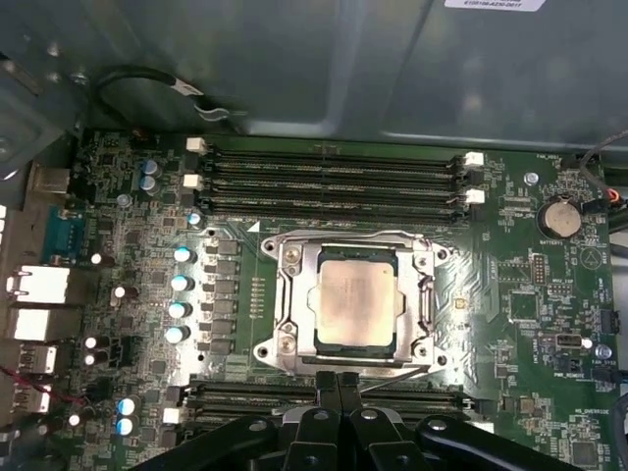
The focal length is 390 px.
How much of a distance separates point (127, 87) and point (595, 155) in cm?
24.6

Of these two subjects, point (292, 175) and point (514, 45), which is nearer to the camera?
point (514, 45)

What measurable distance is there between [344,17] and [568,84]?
10.1 cm

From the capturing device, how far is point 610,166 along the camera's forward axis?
9.34 inches

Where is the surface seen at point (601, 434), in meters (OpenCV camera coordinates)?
(0.150, 0.101, 0.200)

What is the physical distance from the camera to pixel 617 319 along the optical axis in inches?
8.05

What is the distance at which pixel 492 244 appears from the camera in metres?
0.214

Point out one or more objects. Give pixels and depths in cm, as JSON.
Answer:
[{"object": "green motherboard", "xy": [118, 195], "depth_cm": 21.5}, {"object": "cpu cover", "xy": [423, 294], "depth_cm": 20.4}]

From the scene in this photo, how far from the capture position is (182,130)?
222 mm

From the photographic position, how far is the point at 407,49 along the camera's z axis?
145 mm

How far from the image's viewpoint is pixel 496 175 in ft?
0.725

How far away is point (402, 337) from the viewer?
0.198 meters

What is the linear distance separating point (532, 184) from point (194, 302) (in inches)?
7.82

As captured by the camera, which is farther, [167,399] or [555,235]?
[555,235]

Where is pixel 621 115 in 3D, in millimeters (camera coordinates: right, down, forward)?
(147, -59, 182)

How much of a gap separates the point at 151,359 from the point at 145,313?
0.024 metres

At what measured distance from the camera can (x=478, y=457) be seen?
0.313 feet

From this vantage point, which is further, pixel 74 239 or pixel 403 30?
pixel 74 239
